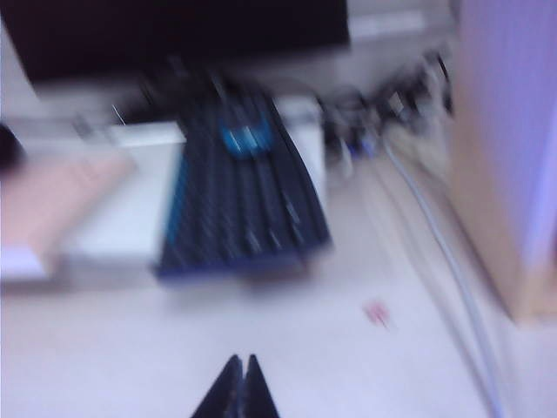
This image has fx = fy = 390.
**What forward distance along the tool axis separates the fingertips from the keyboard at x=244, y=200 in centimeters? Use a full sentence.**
Moving straight along its axis, the tool tip reaches the level of the keyboard at x=244, y=200 after 26.0 cm.

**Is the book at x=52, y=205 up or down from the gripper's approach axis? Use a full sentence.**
In the end effector's frame, the vertical direction toward the book at x=52, y=205 is down.

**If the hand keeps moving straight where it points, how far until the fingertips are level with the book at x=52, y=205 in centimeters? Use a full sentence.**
The gripper's remaining advance to be level with the book at x=52, y=205 is 31.3 cm.

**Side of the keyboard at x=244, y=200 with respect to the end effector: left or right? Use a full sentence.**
In the photo, the keyboard at x=244, y=200 is found to the left of the gripper.

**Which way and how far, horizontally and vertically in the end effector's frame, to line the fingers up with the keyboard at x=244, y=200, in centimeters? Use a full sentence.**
To center the keyboard at x=244, y=200 on the tool axis, the gripper moves 3.3 cm to the left and 10.8 cm down.

